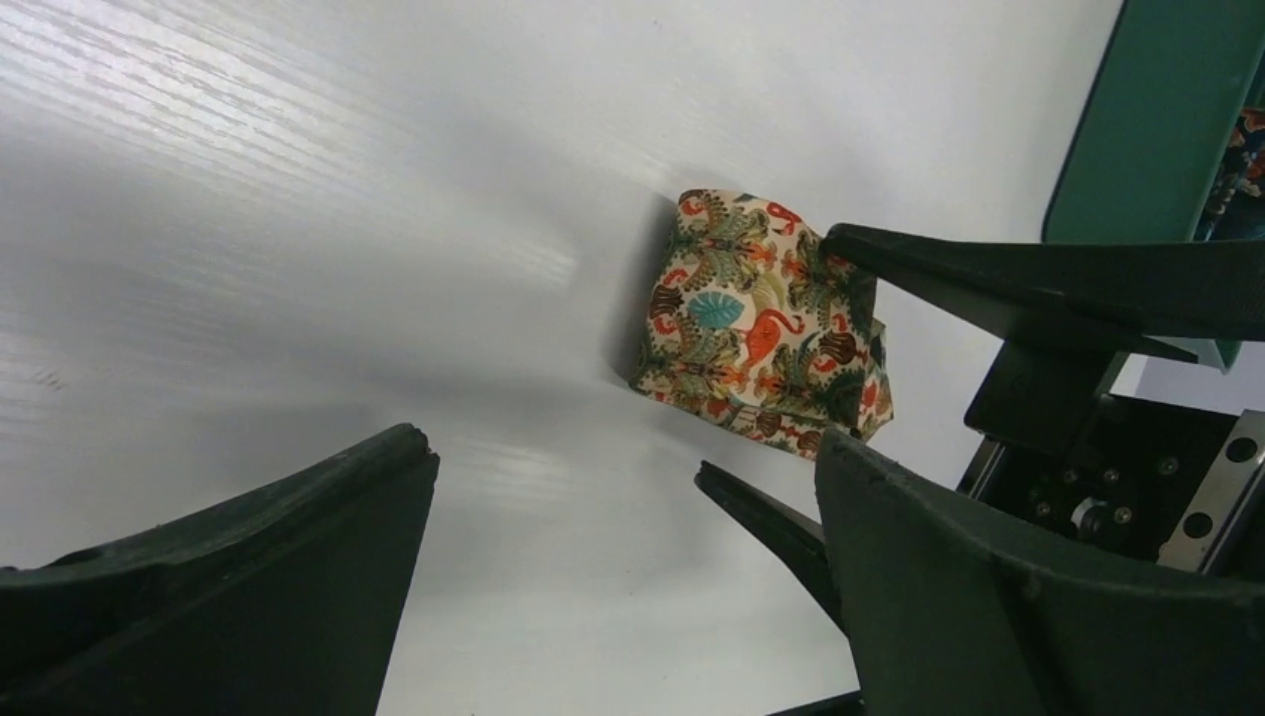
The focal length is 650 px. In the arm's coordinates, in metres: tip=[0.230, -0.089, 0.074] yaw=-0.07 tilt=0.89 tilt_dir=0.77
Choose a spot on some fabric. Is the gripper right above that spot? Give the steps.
Fabric: at (761, 343)
Going straight down, the gripper lands at: (489, 372)
Gap right in the picture ~ 0.072 m
Gap up in the picture ~ 0.007 m
Picture right, in the arm's axes = (cos(yaw), sin(yaw)) = (cos(-0.07), sin(-0.07)) = (0.998, -0.070)
Picture up, in the arm's axes = (-sin(yaw), cos(yaw)) = (0.070, 0.998)
Move = gap right * picture right + gap up * picture up = 0.072 * (0.998, -0.070) + 0.007 * (0.070, 0.998) = (0.072, 0.002) m
Target = tip + move = (0.230, -0.089) + (0.072, 0.002) = (0.302, -0.087) m
Length of the move = sqrt(0.072**2 + 0.002**2) = 0.072 m
Lined up (within 0.02 m)? 0.072 >= 0.02, so no
